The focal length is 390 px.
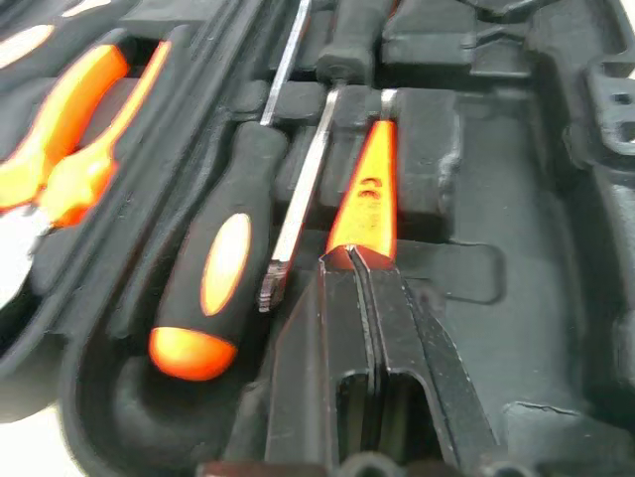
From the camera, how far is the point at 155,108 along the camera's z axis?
0.439 feet

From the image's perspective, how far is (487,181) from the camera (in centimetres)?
12.8

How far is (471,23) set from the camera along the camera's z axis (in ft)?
0.493

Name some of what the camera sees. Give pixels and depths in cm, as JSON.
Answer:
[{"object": "small orange tester screwdriver", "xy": [366, 193], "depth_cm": 11.5}]

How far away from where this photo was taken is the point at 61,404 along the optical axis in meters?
0.086

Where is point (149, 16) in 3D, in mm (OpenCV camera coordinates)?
(-75, -101, 174)

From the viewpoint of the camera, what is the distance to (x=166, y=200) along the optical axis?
11.4 centimetres

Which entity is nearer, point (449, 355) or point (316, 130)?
point (449, 355)

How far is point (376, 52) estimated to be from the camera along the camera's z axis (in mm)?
151

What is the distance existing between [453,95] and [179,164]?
9.3 centimetres

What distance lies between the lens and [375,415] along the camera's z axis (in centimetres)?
7.1

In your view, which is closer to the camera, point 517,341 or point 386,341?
point 386,341

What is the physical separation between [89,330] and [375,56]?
13.3 cm

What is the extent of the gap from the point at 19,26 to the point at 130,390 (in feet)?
0.592

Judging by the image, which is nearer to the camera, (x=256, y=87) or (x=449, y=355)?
(x=449, y=355)

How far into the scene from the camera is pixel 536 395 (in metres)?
0.093

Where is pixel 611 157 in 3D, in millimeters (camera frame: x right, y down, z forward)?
(81, -23, 106)

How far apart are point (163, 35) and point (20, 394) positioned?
0.146m
